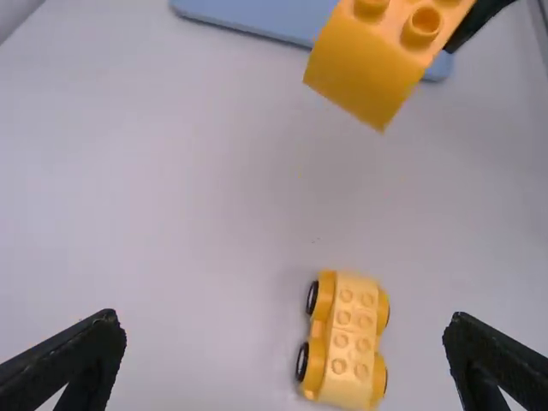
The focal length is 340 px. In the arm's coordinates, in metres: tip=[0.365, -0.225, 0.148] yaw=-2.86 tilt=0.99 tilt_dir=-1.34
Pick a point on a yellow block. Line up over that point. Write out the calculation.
Yellow block: at (375, 47)
Where the gripper would land: (266, 375)
Error right in the image ≈ 0.023 m
Error up in the image ≈ 0.066 m
Image right, in the arm's axes = (cos(yaw), sin(yaw)) = (cos(-2.86), sin(-2.86)) = (-0.961, -0.278)
Image up, in the arm's axes = (-sin(yaw), cos(yaw)) = (0.278, -0.961)
Move = error right × image right + error up × image up = 0.023 × (-0.961, -0.278) + 0.066 × (0.278, -0.961) = (-0.004, -0.070) m
Target = tip + move = (0.365, -0.225) + (-0.004, -0.070) = (0.361, -0.295) m
Length of the move = √((-0.004)² + (-0.070)²) = 0.070 m
Lined up to begin with (within 0.02 m)? 0.070 ≥ 0.02, so no
